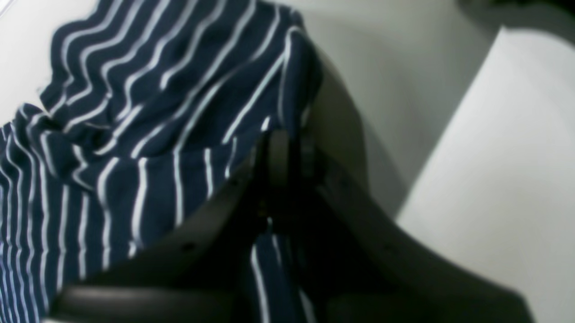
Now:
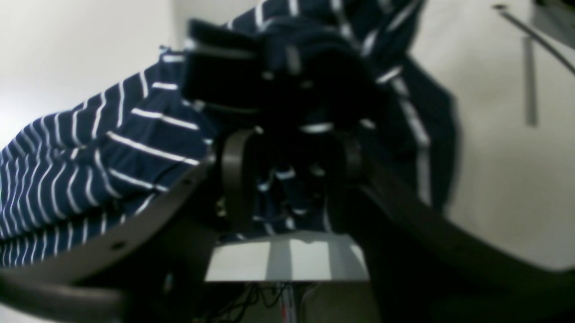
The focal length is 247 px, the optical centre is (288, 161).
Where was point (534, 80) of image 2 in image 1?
out of view
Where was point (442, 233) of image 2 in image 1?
on the gripper
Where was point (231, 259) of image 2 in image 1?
out of view
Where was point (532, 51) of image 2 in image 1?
out of view
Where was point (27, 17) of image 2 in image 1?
out of view
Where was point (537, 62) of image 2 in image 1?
out of view
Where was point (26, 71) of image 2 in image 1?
out of view
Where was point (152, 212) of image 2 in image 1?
on the gripper
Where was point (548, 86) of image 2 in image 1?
out of view
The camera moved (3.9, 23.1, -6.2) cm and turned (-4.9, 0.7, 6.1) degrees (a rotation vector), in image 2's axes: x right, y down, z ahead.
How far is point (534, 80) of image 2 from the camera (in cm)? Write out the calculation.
Same point in image 1: out of view, so can't triangulate
Estimated depth ≈ 14.4 cm
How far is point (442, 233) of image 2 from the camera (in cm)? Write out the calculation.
Same point in image 1: it moves with the camera, so can't triangulate
Estimated depth ≈ 5.8 cm
